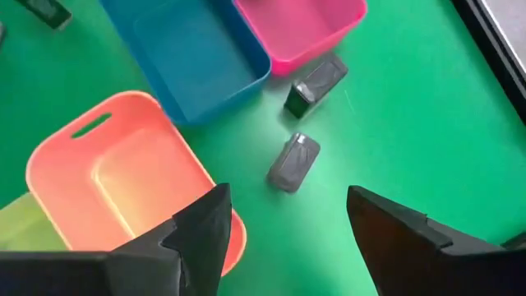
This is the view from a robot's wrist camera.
To aim at the pink tray near (300, 27), where should the TCP go, across and up or down? [centimeters]
Answer:
3.6 centimeters to the right; 8.4 centimeters up
To aim at the blue tray near (203, 60), where should the TCP go, across and up or down? [centimeters]
Answer:
9.3 centimeters to the left; 4.3 centimeters up
Compute the depth of the pink tray near (300, 27) in camera coordinates. [centimeters]
Answer:
36.2 centimeters
Along the approach vector, what's the offset from the TCP to the blue tray near (203, 60)? [centimeters]
Answer:
27.4 centimeters
